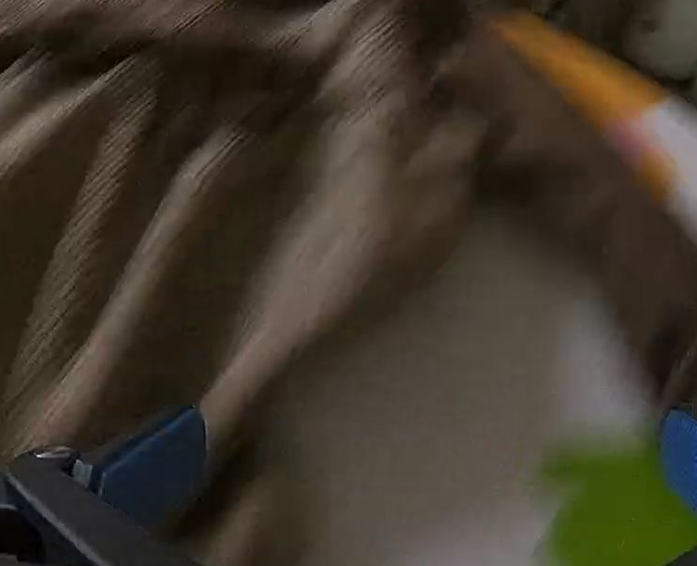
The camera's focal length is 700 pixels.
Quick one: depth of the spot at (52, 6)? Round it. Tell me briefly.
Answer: I'd estimate 12 inches.
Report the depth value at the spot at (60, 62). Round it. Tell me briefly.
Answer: 11 inches.
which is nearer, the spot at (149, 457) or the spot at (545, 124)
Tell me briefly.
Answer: It's the spot at (149, 457).
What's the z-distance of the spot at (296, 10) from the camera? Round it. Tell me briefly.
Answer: 14 inches or so.
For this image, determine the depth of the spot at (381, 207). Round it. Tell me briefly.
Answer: Maybe 9 inches.
